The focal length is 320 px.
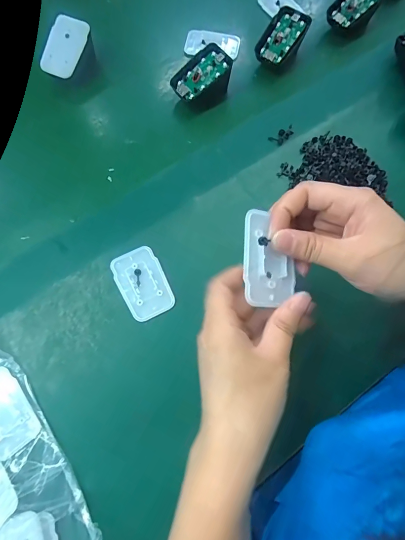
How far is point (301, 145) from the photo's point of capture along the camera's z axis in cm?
36.8

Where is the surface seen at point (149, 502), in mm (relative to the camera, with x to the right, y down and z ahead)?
(-44, 191, 264)

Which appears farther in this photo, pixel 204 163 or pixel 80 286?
pixel 204 163

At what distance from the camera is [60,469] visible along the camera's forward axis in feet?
0.860

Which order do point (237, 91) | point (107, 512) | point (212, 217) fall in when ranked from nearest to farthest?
1. point (107, 512)
2. point (212, 217)
3. point (237, 91)

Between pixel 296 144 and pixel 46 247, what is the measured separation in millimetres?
294

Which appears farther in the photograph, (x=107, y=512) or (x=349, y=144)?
(x=349, y=144)

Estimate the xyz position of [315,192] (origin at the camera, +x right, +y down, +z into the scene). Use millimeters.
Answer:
(77, -53, 219)

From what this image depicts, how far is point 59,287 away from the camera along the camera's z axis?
31.4 centimetres

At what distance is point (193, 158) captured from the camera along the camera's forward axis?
365 millimetres

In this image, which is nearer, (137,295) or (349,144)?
(137,295)

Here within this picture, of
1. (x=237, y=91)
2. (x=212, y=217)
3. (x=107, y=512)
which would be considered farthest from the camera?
(x=237, y=91)

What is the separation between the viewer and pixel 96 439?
27.3 centimetres

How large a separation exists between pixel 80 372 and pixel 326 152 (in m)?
0.344

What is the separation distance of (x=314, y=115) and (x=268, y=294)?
27.7 cm

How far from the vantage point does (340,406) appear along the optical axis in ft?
0.989

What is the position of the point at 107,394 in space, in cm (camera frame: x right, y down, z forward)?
(-8.6, 11.2, 29.0)

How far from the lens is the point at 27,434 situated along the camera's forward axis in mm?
276

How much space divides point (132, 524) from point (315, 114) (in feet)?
1.493

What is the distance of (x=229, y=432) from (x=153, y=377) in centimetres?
13.7

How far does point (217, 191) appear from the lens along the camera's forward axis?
355mm

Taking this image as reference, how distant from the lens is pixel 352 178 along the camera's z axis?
34.7 cm

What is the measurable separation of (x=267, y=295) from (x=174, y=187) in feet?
0.616
